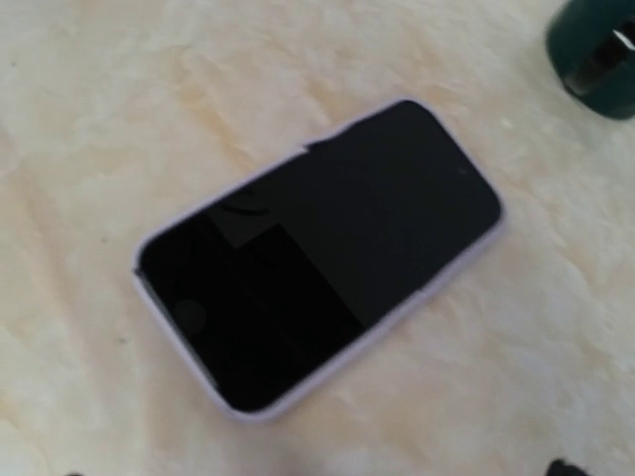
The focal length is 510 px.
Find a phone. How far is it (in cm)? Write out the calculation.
Pixel: (283, 277)
Endpoints: (261, 172), (382, 333)
Size in the image = √((382 − 261)² + (333 − 172)²) = 201 px
Actual size ≈ 7.6 cm
Distance from the camera = focal length × actual size / size in the image = 510 × 7.6 / 201 = 19.3 cm
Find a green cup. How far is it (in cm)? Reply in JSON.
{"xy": [591, 34], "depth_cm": 24.7}
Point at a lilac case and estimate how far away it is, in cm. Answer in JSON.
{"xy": [418, 297], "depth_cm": 19.0}
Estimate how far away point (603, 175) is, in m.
0.264
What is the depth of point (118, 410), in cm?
15.7
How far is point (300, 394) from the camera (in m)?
0.173
